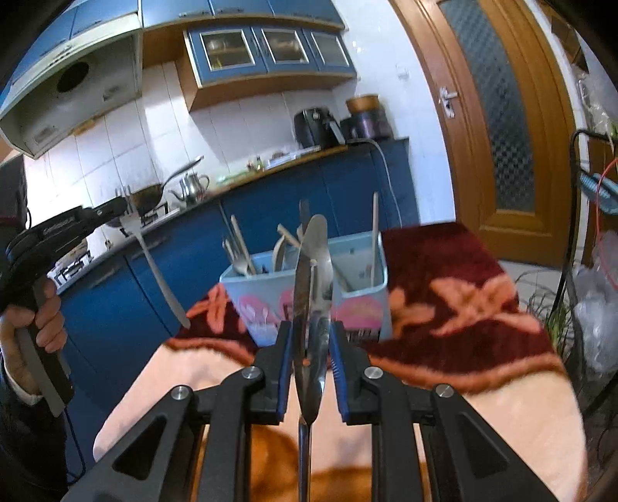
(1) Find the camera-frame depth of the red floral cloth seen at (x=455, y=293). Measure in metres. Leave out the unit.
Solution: 0.272
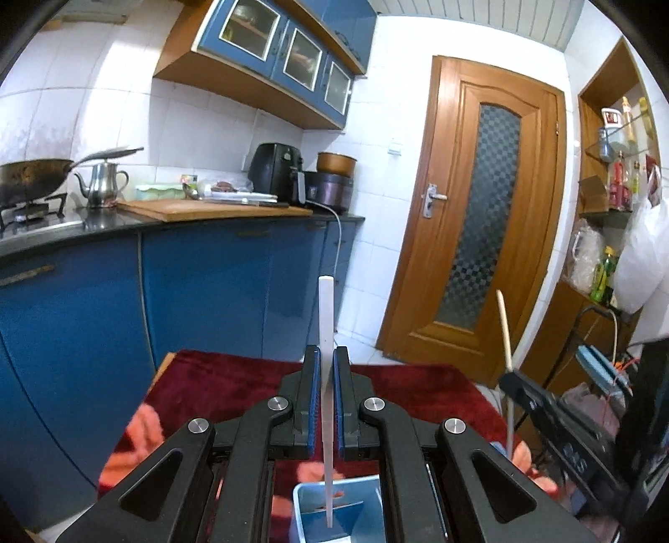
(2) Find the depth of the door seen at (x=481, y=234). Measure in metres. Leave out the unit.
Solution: 1.178
